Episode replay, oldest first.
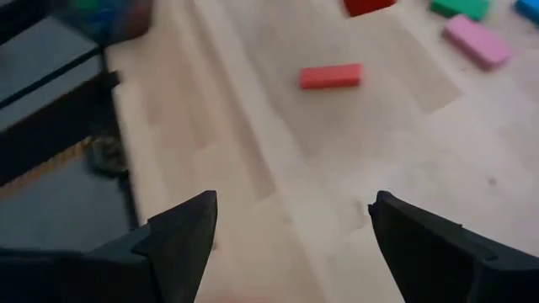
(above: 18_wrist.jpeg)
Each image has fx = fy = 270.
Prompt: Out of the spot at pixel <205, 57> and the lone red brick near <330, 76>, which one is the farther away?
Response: The more distant is the spot at pixel <205, 57>.

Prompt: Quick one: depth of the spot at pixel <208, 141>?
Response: Somewhere near 14.7 in.

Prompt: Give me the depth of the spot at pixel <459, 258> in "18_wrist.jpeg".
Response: Depth: 2.5 in.

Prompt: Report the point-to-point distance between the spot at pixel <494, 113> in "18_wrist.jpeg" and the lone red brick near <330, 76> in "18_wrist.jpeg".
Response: Roughly 7.1 in.

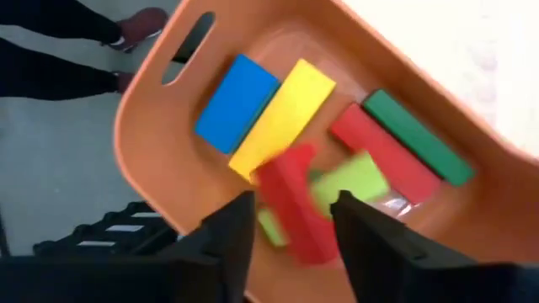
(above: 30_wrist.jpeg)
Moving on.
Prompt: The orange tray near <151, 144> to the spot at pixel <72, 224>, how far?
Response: Straight line: 61.6 in.

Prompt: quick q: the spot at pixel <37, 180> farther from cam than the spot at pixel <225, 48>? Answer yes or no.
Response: Yes

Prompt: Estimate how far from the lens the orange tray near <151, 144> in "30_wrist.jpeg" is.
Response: It's roughly 6.4 in from the lens.

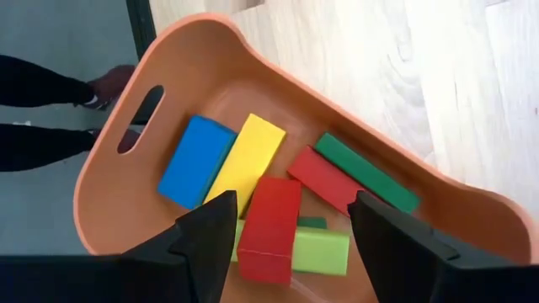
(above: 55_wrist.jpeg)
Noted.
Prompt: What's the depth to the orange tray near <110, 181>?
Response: 6.4 in from the camera.

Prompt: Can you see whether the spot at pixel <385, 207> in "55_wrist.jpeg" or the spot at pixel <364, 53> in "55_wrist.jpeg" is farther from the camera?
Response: the spot at pixel <364, 53> in "55_wrist.jpeg"

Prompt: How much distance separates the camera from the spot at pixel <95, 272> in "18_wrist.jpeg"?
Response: Roughly 1.6 in.

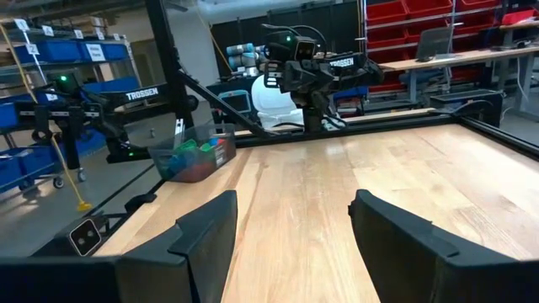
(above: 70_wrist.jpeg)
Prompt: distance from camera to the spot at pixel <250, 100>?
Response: Around 112.8 in.

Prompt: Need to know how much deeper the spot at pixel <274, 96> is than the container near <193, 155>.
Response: Roughly 70.1 in.

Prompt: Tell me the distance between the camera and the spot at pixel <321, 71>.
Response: Looks like 23.5 in.

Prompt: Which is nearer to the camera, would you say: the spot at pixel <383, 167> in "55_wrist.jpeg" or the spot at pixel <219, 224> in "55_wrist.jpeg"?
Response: I'd say the spot at pixel <219, 224> in "55_wrist.jpeg".

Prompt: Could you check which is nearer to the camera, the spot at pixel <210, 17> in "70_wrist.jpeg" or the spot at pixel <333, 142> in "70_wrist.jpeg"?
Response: That's the spot at pixel <333, 142> in "70_wrist.jpeg".

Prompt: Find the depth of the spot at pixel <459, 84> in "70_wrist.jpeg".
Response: Depth: 138.7 in.

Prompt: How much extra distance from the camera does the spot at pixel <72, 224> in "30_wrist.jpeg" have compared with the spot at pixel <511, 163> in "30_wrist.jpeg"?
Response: by 48.3 in

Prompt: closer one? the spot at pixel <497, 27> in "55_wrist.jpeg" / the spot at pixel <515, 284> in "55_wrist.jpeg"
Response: the spot at pixel <515, 284> in "55_wrist.jpeg"

